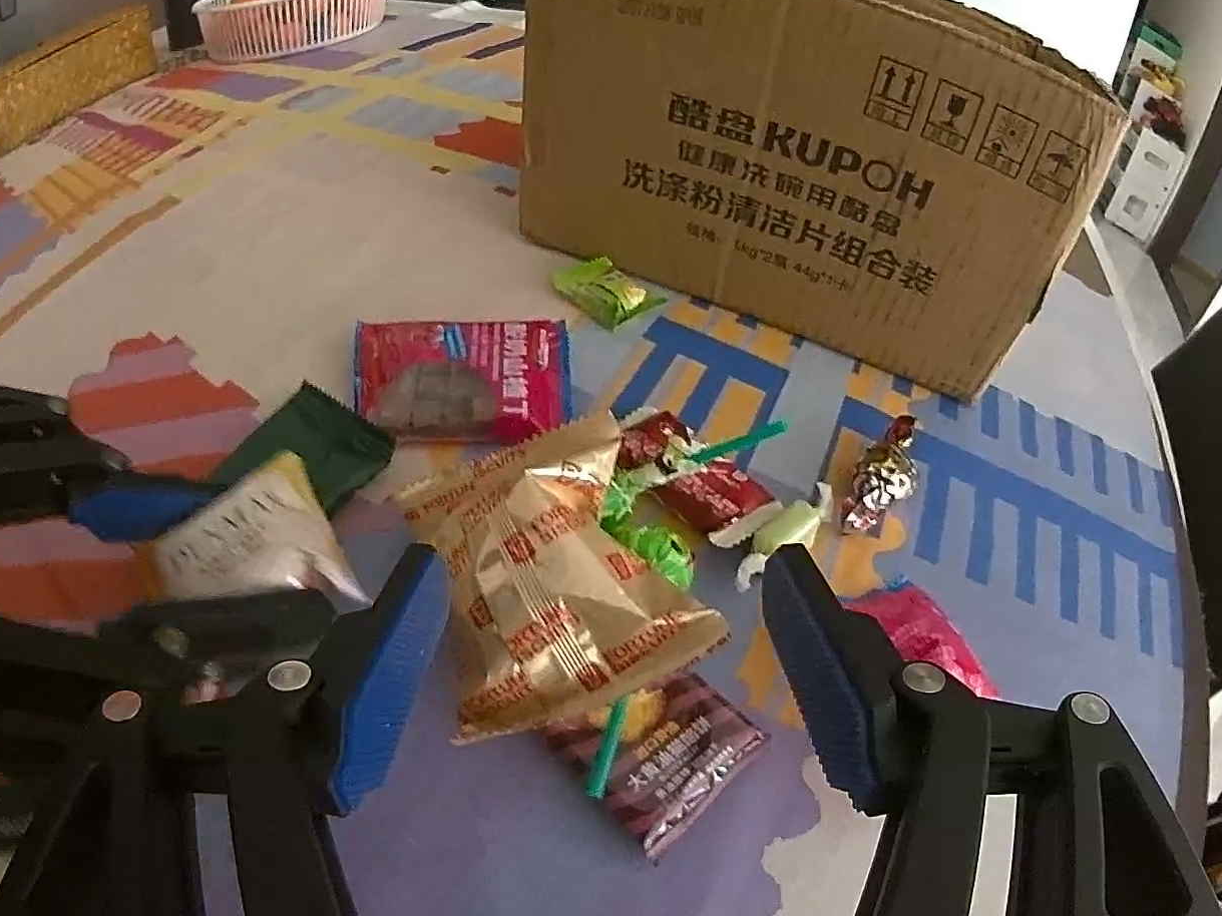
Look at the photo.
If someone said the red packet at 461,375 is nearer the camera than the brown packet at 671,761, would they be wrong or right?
wrong
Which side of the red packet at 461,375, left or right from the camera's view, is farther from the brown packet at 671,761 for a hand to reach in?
left
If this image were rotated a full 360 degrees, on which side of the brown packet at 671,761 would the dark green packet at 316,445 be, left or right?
left
